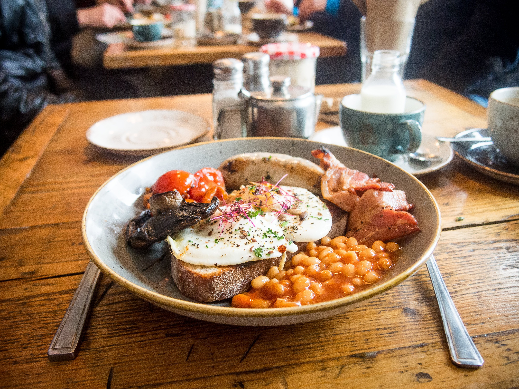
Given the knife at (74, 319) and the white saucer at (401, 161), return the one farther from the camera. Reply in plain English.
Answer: The white saucer is the more distant one.
